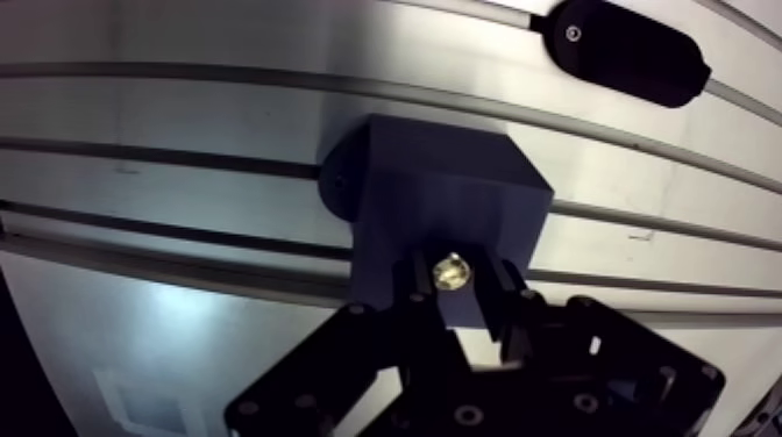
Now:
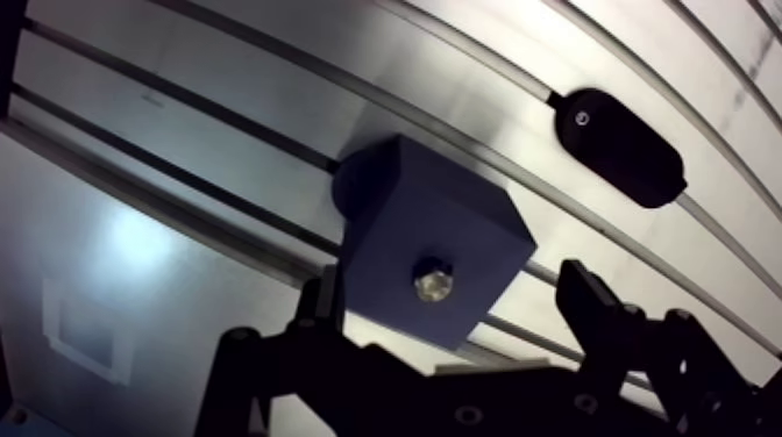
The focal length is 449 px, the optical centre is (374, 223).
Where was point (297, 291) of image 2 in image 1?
[337, 310]
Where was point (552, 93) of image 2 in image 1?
[531, 16]
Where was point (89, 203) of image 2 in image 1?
[108, 289]
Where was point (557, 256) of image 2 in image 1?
[594, 188]
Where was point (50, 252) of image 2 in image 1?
[90, 345]
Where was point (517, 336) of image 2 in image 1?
[581, 283]
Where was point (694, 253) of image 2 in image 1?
[739, 139]
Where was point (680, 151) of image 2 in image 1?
[690, 34]
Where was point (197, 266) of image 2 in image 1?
[230, 317]
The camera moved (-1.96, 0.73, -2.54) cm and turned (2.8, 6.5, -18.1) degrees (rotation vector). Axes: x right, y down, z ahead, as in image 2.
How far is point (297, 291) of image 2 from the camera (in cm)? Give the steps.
Match in image 1: (337, 310)
Lens distortion: small
Without the rotation = (337, 310) rotated by (-2.8, -6.5, 18.1) degrees = (256, 310)
Parallax in x = 256 - 297 = -41 px
Pixels from centre = 256 - 374 = -118 px
Depth = (focal length · move right - pixels from centre · move ahead) / parallax = (449 · (-1.96) - (-118) · (-2.54)) / (-41) = (-880.04 - 299.72) / (-41) = -1179.76 / (-41) = 28.8 cm
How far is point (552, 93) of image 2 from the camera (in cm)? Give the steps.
Match in image 1: (531, 16)
Lens distortion: too large to triangulate
Estimated depth ≈ 24.5 cm
